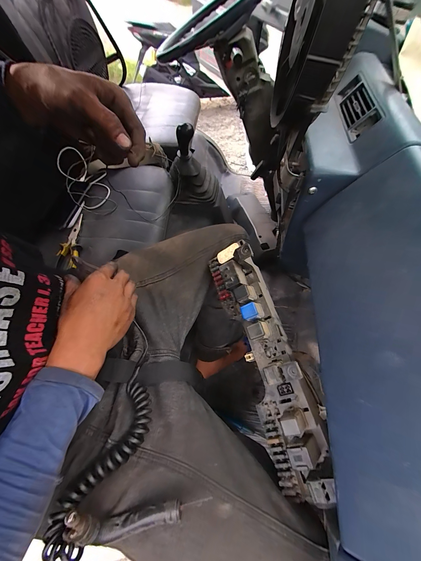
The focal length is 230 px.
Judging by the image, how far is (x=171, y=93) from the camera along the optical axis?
3.286 ft

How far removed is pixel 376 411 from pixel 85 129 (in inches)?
17.68

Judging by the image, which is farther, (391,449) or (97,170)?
(97,170)

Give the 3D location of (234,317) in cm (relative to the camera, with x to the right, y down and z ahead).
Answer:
(4.5, 6.8, 41.1)

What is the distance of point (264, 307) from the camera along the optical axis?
0.388 metres

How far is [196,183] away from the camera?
714 mm

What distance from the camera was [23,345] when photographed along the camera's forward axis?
0.234 m

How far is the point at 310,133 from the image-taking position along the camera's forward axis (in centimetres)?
39.6

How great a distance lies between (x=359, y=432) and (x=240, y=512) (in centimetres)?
17.7

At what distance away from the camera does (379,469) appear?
19.5 cm

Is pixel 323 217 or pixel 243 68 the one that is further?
pixel 243 68

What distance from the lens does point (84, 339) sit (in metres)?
0.265

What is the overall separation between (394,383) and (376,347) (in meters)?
0.036

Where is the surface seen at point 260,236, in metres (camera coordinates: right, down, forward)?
(0.221, -0.191, 0.988)

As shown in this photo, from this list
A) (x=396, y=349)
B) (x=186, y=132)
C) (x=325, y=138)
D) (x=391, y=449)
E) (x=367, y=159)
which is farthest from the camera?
(x=186, y=132)

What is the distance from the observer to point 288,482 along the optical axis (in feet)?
1.024

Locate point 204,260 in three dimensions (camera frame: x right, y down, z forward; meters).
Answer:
(-0.013, -0.040, 0.458)

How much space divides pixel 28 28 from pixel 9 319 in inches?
34.93

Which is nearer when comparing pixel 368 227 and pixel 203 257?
pixel 368 227

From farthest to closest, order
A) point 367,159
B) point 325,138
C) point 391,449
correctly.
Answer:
point 325,138
point 367,159
point 391,449

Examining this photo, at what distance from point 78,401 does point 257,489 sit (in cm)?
24.9

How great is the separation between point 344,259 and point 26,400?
397 mm

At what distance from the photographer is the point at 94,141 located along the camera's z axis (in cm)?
30.1
